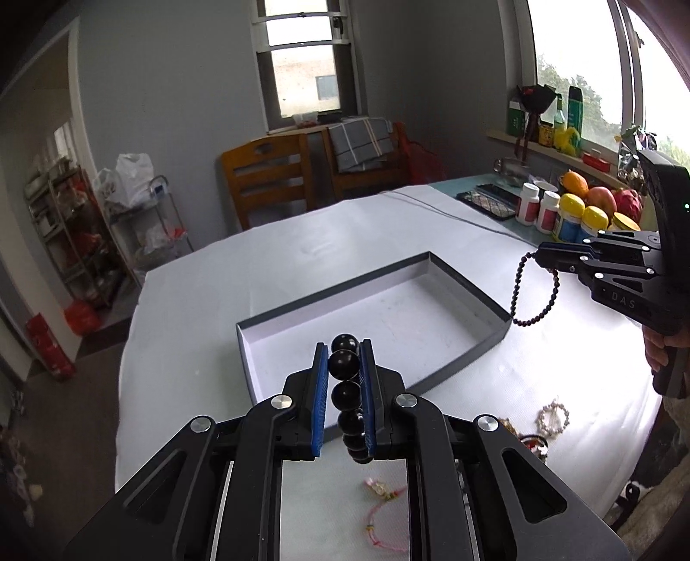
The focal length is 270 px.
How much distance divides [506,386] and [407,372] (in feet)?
0.388

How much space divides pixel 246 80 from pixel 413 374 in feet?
4.367

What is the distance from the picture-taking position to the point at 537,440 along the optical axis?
0.587ft

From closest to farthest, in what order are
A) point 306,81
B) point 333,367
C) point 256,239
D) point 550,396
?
point 333,367
point 550,396
point 256,239
point 306,81

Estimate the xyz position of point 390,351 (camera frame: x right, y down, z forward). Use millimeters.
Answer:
(54, 83, 302)

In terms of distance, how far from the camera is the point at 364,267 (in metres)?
0.441

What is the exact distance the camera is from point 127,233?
1.003 metres

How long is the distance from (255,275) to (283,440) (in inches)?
16.74

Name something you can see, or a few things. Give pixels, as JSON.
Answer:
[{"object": "small dark bead bracelet", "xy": [533, 289]}]

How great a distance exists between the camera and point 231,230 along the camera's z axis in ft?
4.272

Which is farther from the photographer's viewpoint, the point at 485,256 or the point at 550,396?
the point at 485,256

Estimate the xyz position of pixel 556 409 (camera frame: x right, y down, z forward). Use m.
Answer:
(0.238, 0.143, 0.201)

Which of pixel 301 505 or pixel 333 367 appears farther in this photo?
pixel 301 505

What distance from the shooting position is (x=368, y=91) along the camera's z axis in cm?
113.8

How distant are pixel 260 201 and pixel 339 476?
121.9 cm

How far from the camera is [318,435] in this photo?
65mm

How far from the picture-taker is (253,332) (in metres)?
0.323

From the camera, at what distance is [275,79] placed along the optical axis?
103.7 cm
